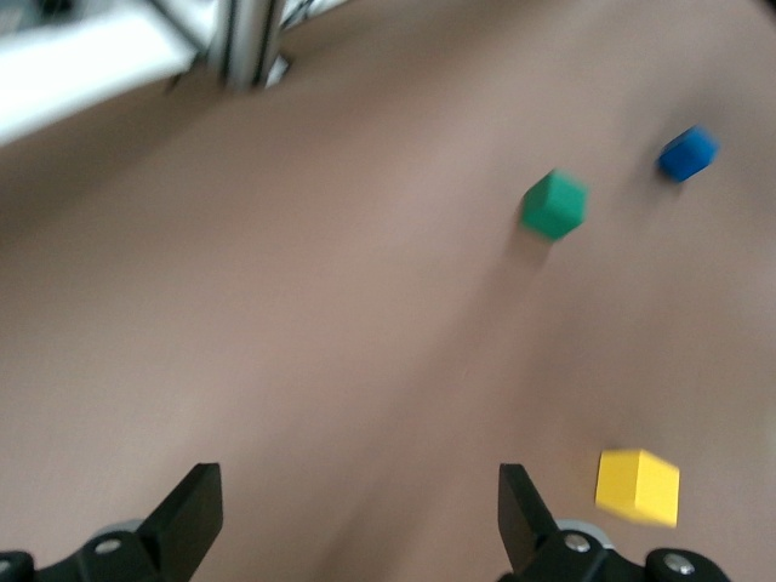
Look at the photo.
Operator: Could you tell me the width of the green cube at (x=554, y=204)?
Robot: approximately 70 mm
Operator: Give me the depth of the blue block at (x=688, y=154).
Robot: approximately 654 mm
